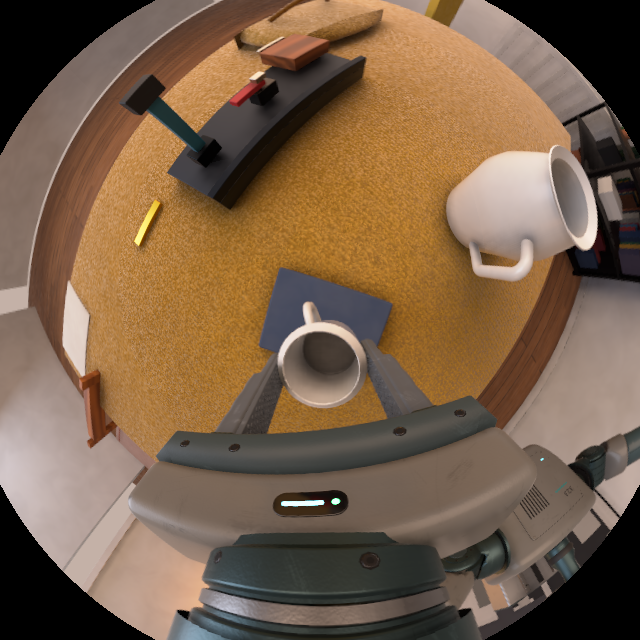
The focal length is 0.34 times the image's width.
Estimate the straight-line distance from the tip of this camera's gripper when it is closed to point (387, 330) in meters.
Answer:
0.180

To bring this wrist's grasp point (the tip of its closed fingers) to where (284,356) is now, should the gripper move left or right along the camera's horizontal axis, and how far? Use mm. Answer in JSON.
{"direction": "left", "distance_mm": 31}

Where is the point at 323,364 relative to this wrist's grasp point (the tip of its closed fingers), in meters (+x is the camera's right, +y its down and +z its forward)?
(0.001, 0.015, 0.041)

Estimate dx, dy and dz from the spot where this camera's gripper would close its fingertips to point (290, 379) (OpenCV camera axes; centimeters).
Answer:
(-2.9, 1.7, -1.7)

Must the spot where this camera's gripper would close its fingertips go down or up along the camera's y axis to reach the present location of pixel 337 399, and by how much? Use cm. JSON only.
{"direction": "down", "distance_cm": 3.2}

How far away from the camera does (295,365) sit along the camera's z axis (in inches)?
8.34

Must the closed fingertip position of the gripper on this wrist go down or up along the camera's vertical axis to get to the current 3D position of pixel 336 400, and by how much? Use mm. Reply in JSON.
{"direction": "down", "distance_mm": 33}

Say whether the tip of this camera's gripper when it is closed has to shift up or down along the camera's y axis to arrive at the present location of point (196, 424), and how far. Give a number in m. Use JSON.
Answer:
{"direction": "down", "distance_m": 0.202}

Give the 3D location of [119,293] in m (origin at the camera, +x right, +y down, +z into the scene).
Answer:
(-0.465, -0.061, 0.348)

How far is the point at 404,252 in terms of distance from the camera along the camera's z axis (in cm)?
32.3

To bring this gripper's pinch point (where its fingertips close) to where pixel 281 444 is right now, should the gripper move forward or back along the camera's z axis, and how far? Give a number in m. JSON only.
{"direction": "back", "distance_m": 0.139}

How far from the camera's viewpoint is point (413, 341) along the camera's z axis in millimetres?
350

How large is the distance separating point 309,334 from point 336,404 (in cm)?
9.5

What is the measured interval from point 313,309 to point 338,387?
0.081 metres

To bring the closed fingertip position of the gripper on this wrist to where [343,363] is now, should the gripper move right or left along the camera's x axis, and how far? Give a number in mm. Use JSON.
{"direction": "right", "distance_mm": 24}

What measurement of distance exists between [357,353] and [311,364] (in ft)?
0.314

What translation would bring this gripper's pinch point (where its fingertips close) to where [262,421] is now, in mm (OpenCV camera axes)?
(-38, 25, -86)

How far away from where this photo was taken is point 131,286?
0.344 m

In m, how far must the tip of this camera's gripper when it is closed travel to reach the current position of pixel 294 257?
0.188

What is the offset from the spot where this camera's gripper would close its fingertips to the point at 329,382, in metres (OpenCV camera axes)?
(0.007, 0.029, 0.017)
